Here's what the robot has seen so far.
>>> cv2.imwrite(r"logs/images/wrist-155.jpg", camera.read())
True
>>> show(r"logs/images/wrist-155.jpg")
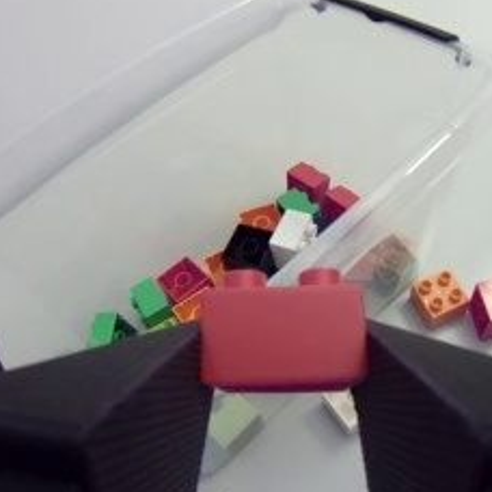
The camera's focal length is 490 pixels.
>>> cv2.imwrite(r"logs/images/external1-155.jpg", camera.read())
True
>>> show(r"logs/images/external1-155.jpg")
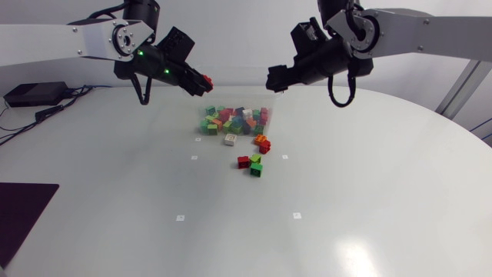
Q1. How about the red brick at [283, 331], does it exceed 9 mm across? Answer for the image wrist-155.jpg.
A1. yes

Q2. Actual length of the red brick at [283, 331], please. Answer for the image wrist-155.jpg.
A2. approx. 31 mm

